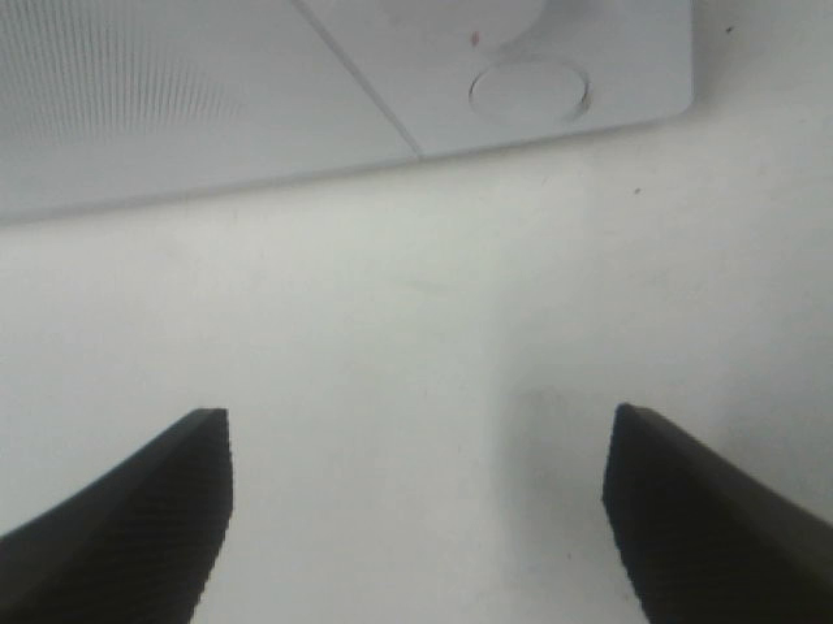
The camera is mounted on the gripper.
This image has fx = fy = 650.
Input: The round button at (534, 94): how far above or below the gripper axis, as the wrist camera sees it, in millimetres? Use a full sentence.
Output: Seen from the wrist camera, the round button at (534, 94) sits off the gripper axis vertically, at 56 mm up.
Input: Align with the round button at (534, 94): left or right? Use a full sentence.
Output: The round button at (534, 94) is positioned to the gripper's right.
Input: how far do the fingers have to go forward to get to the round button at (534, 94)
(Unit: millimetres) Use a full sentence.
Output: The forward offset of the round button at (534, 94) from the gripper's fingertips along the tool axis is 113 mm.
